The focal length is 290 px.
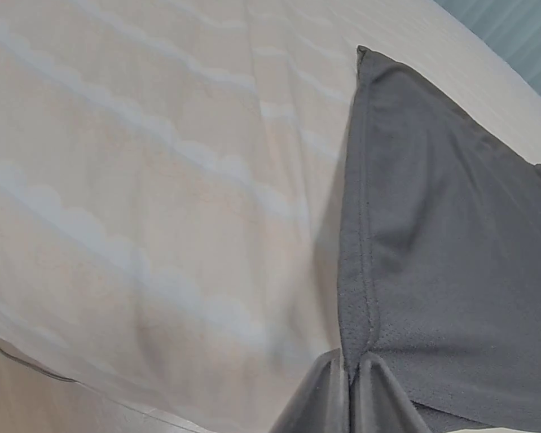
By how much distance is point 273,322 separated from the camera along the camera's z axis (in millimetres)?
153

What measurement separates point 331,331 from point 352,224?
0.067m

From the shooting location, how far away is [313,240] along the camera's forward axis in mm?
183

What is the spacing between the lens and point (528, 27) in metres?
0.966

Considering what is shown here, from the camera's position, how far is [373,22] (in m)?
0.438

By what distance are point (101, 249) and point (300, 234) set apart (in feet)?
0.363

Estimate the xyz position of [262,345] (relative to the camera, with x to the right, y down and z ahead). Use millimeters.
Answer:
(-6, 66, 148)

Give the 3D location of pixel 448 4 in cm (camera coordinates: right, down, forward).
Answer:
(84.7, -110.2, 109.6)

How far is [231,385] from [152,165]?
0.128 meters

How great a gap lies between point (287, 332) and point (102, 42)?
248 millimetres

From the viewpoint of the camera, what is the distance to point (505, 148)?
14.45 inches

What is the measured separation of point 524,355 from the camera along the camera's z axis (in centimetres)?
17.9

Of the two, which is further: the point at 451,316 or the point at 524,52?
the point at 524,52

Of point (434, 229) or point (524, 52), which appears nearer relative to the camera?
point (434, 229)

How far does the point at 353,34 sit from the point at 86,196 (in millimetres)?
399

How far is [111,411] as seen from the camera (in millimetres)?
424

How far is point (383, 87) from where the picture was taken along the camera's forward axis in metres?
0.295

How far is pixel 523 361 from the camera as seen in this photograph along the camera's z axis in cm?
17.6

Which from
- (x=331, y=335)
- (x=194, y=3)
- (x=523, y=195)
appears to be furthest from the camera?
(x=523, y=195)

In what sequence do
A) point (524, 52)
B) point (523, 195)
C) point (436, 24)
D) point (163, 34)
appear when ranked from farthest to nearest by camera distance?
point (524, 52) > point (436, 24) > point (523, 195) > point (163, 34)

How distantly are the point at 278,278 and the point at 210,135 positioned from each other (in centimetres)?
10.3

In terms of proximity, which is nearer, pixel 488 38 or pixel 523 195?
pixel 523 195

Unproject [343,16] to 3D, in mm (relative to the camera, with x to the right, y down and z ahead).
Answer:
(101, -320, 400)
